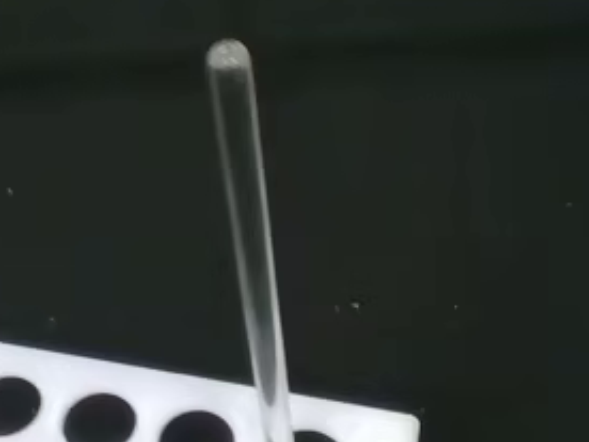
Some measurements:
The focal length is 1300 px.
How far away from the viewer does the rod @ [250, 267] sit (cm)? Round it. Don't use digits.
Twenty-eight centimetres
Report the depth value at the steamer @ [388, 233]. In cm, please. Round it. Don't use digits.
Steamer not visible
